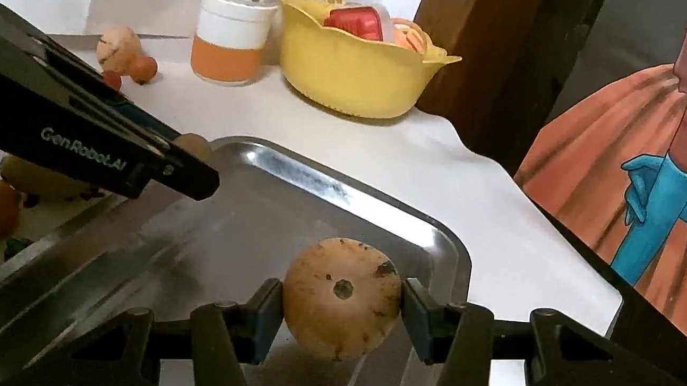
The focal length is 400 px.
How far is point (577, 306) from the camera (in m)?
0.295
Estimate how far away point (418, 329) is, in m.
0.111
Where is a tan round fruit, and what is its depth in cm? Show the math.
Location: (339, 287)
Opposite edges: (341, 238), (341, 360)
Size in the image = 360 - 238 = 122 px
Actual size: about 4.6 cm
Distance from the camera = focal length * actual size / size in the image = 400 * 4.6 / 122 = 15.1 cm
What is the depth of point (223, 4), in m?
0.348
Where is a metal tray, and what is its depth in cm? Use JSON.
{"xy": [162, 251], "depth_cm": 20.3}
